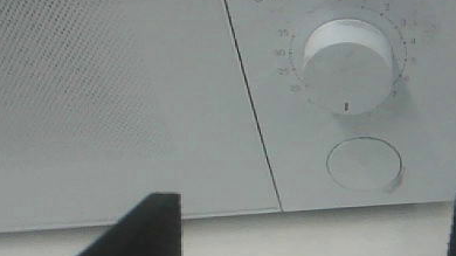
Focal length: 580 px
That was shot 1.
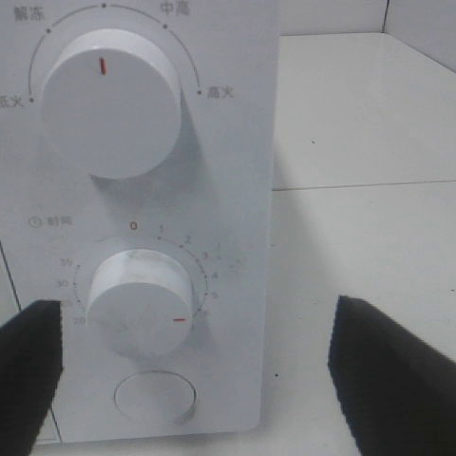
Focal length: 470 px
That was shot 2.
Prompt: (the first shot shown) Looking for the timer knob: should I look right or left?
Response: Right.

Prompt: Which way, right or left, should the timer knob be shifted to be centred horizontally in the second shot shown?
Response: Right.

